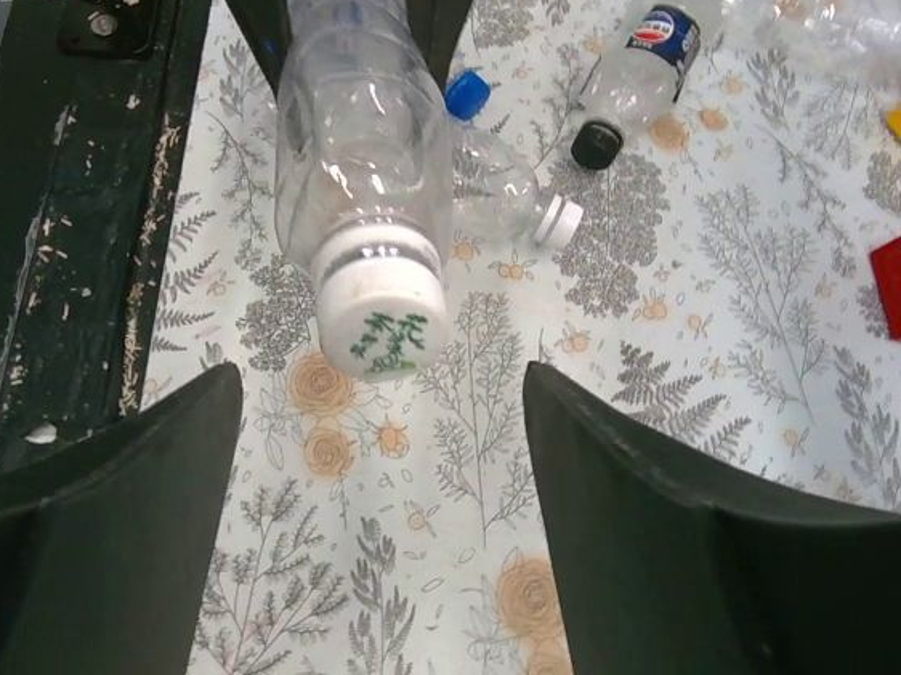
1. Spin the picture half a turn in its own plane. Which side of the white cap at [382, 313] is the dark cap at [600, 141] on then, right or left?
left
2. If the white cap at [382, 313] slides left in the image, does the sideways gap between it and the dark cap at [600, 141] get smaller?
no
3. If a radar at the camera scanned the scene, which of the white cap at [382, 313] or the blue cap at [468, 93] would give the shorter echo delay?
the white cap
